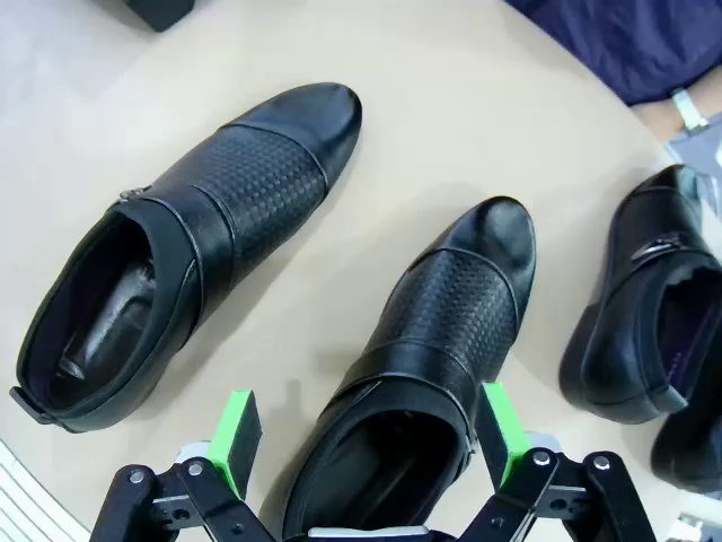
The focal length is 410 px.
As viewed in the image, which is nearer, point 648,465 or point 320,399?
point 320,399

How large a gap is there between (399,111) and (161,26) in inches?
8.36

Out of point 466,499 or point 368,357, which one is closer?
point 368,357

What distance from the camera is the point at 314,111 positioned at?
0.249 m

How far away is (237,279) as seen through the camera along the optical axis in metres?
0.210

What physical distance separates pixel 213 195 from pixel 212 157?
3.7cm

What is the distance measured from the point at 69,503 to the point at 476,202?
0.377 m

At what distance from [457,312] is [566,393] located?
0.458 feet

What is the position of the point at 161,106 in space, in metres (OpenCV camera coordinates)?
(-0.149, -0.130, 0.264)

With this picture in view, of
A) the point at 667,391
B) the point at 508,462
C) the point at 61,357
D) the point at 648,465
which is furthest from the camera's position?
the point at 648,465

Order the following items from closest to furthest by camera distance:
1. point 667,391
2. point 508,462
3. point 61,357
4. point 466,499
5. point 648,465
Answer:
point 508,462
point 61,357
point 667,391
point 466,499
point 648,465

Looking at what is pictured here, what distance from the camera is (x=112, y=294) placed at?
0.603 feet

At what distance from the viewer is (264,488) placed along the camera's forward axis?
0.785 ft

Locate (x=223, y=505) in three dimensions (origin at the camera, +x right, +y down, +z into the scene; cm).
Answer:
(-3.1, 5.1, 8.1)

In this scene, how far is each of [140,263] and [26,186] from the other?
0.170 metres

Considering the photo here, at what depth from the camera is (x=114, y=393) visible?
157 millimetres

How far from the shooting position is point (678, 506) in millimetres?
286

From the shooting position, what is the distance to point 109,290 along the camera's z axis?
0.600 feet

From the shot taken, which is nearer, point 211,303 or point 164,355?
point 164,355

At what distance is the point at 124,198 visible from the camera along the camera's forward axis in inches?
6.57

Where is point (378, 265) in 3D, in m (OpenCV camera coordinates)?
(0.012, -0.010, 0.272)

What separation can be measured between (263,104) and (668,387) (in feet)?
1.039

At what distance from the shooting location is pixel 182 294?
0.549 ft
